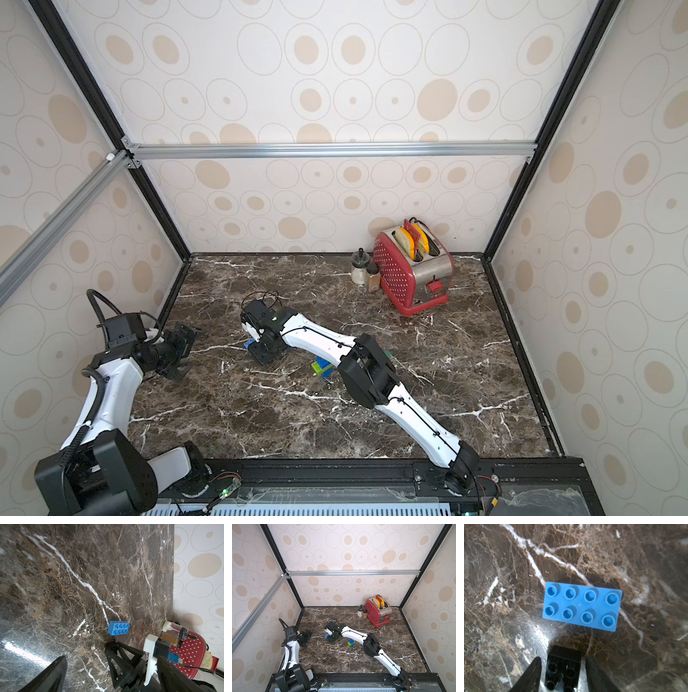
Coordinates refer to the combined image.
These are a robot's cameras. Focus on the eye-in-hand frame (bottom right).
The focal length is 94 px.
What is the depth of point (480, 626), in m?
0.13
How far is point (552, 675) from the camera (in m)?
0.09
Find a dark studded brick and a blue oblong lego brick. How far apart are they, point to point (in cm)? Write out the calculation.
Dark studded brick: at (563, 666), depth ~ 8.7 cm
Blue oblong lego brick: at (582, 606), depth ~ 8.0 cm
Difference across the image ~ 5.4 cm
Depth difference = 8.7 - 8.0 = 0.7 cm
Total distance = sqrt(difference across the image**2 + depth difference**2) = sqrt(5.4**2 + 0.7**2) = 5.4 cm
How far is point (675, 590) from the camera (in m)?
0.08
